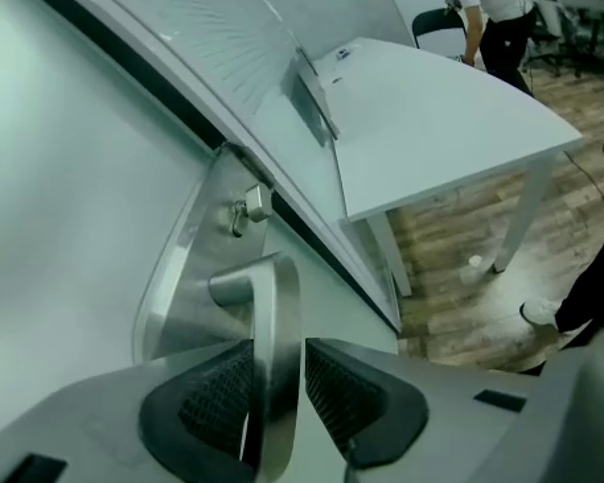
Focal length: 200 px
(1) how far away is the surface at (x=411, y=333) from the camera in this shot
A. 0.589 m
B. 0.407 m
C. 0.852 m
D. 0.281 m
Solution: C
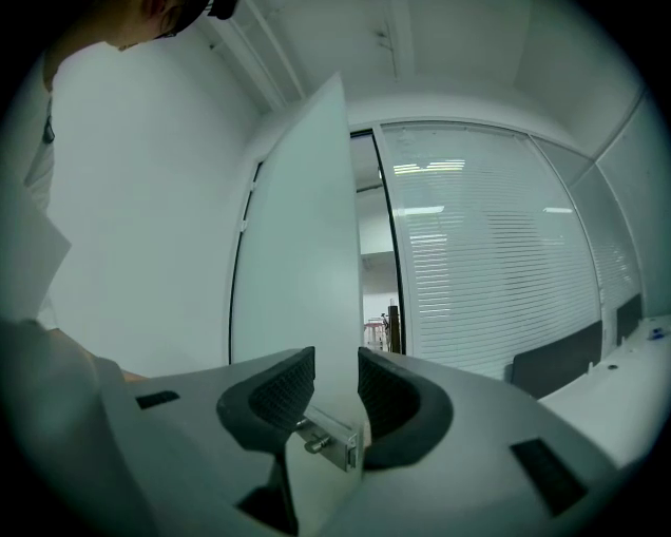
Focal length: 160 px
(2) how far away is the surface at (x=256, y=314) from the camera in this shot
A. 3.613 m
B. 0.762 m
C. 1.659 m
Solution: B
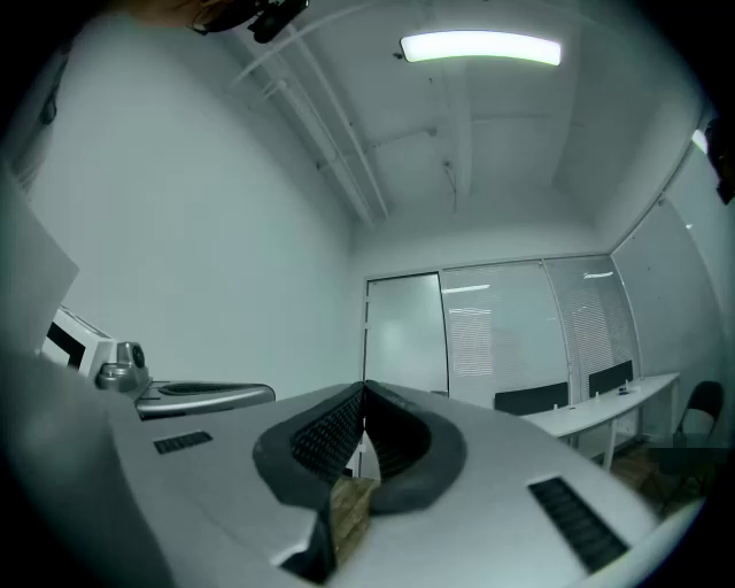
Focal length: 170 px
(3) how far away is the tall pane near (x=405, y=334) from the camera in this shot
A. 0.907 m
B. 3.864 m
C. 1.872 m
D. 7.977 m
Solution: C
